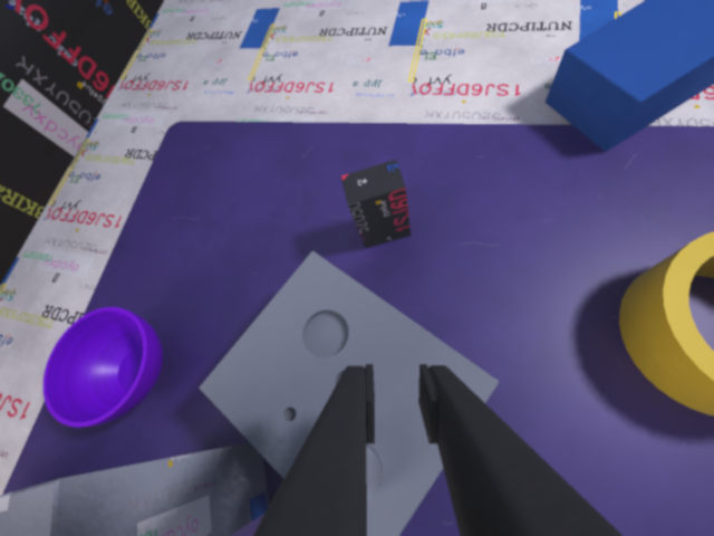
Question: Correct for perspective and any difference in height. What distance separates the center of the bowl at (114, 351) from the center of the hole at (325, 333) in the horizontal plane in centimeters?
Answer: 17.3

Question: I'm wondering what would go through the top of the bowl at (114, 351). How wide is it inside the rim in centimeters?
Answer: 7.5

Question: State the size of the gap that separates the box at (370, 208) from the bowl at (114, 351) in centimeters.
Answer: 16.6

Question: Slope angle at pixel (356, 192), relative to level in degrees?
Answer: 0

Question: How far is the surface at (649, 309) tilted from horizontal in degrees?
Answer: 90

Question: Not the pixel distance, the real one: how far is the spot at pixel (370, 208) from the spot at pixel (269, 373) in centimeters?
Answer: 11.9

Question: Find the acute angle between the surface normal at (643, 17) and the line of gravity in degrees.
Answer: 0

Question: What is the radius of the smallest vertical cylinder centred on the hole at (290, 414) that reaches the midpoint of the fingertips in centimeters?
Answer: 6.4

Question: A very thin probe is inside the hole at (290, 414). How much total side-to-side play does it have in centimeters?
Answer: 0.7

